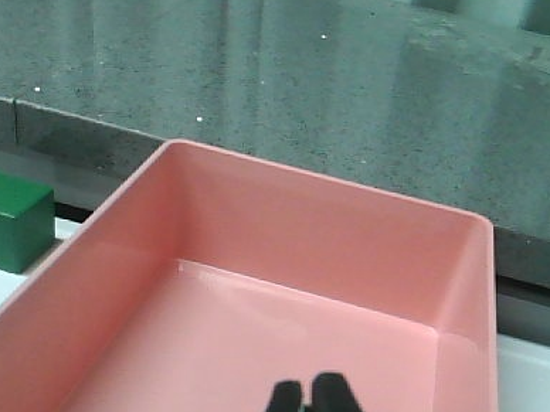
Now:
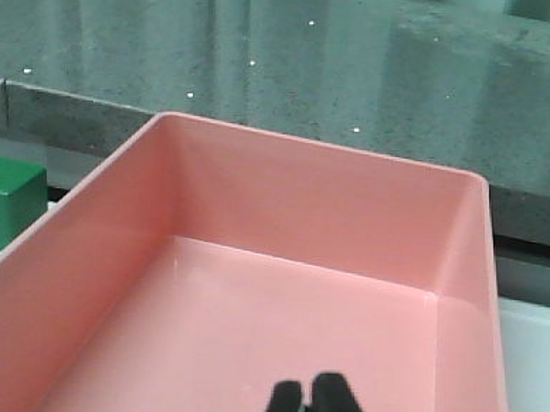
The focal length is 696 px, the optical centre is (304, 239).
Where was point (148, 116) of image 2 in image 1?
[157, 143]
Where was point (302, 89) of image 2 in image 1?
[312, 114]
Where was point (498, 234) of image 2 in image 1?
[500, 275]
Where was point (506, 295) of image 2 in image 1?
[507, 333]
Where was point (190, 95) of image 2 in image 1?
[200, 119]
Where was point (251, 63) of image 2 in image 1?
[261, 82]
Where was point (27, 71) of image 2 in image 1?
[38, 89]
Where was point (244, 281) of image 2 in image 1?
[246, 311]
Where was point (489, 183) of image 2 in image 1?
[494, 225]
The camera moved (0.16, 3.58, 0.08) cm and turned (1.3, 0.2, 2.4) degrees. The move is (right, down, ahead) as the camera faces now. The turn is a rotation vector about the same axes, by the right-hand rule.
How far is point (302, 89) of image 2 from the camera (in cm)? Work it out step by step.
Match in image 1: (312, 114)
Lens distortion: small
Corrected for the turn = (312, 114) rotated by (-1.3, -0.2, -2.4) degrees = (305, 130)
Disparity in y = 130 - 89 = 41 px
Pixels from centre = 130 - 239 = -109 px
Depth = (focal length * move down - pixels from centre * move ahead) / disparity = (696 * 3.58 - (-109) * 0.08) / 41 = (2491.68 - (-8.72)) / 41 = 2500.4 / 41 = 61.0 cm
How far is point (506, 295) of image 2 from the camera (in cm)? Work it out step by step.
Match in image 1: (507, 333)
Lens distortion: small
Corrected for the turn = (507, 333) rotated by (-1.3, -0.2, -2.4) degrees = (509, 340)
Disparity in y = 340 - 295 = 45 px
Pixels from centre = 340 - 239 = 101 px
Depth = (focal length * move down - pixels from centre * move ahead) / disparity = (696 * 3.58 - 101 * 0.08) / 45 = (2491.68 - 8.08) / 45 = 2483.6 / 45 = 55.2 cm
